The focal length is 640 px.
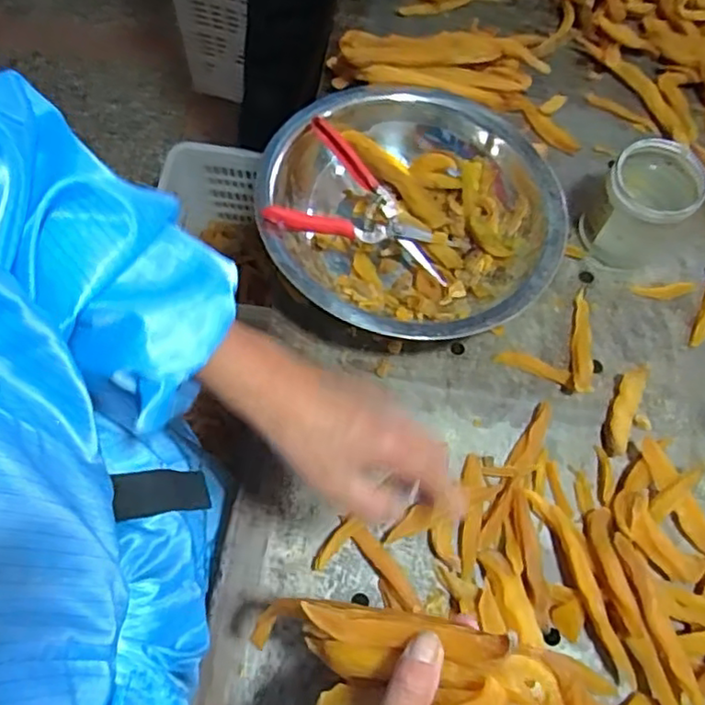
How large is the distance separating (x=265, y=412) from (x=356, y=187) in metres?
0.374

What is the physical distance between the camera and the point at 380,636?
321 millimetres

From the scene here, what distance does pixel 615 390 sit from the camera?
0.592 m

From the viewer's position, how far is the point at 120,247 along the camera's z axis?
0.323 m

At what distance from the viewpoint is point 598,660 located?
0.499 m

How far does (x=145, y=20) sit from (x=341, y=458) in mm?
1747

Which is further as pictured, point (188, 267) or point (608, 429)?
point (608, 429)

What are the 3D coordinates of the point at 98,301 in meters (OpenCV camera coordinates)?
(-0.129, -0.026, 0.323)

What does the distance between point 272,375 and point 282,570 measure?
0.229 m

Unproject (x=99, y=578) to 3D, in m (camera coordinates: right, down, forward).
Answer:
(-0.098, 0.088, 0.240)

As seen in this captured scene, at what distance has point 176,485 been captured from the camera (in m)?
0.452

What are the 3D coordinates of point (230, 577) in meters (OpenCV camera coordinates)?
(-0.099, 0.183, 0.503)

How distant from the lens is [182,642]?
384 millimetres

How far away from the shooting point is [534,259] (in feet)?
1.936

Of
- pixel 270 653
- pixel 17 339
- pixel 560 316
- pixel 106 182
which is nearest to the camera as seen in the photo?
pixel 17 339

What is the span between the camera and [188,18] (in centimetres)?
151.4

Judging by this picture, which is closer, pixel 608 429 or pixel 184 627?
pixel 184 627

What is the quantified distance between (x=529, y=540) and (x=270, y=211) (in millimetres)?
349

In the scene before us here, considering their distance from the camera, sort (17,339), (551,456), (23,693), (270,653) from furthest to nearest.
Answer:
(551,456)
(270,653)
(17,339)
(23,693)

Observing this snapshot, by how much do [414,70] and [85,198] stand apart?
0.442m

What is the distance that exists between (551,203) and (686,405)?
0.731 ft

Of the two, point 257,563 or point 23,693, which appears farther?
point 257,563

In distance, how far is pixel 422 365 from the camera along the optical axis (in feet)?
1.956
